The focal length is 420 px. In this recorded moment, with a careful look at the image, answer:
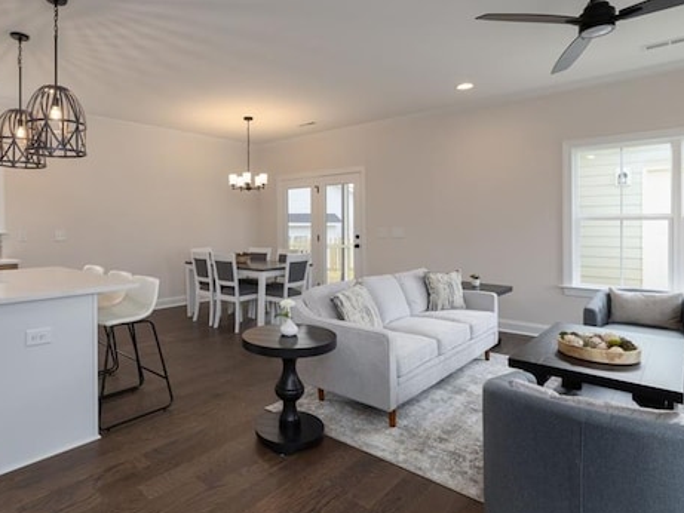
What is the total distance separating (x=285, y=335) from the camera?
2.69 metres

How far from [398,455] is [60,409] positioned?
1999 millimetres

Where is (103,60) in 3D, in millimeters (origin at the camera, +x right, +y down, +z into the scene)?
(-2218, -1826, 3687)

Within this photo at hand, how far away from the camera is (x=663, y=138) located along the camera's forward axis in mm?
4443

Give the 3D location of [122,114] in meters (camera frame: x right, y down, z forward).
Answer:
(-3.06, -1.98, 5.60)

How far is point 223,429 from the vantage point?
9.21 ft

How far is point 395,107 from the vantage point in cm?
564

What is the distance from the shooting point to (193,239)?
23.0 feet

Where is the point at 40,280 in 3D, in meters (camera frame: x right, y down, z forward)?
(-2.05, 0.16, 2.76)

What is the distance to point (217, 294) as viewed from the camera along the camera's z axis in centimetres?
542

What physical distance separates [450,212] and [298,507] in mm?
4433

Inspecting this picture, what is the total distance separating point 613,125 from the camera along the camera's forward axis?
15.4 ft

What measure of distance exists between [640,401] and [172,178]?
6349mm

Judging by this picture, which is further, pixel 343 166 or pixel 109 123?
pixel 343 166

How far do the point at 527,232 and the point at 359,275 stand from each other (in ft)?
8.52

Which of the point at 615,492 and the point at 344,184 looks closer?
the point at 615,492

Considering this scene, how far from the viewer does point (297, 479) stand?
231cm

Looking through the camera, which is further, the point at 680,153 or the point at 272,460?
the point at 680,153

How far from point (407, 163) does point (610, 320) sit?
316 centimetres

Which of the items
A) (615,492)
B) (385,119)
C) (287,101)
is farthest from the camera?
(385,119)

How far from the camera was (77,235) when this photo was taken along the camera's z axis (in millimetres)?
5550

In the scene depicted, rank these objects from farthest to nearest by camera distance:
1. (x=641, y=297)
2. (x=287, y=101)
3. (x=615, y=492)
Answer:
(x=287, y=101), (x=641, y=297), (x=615, y=492)

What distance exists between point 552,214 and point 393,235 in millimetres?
2107
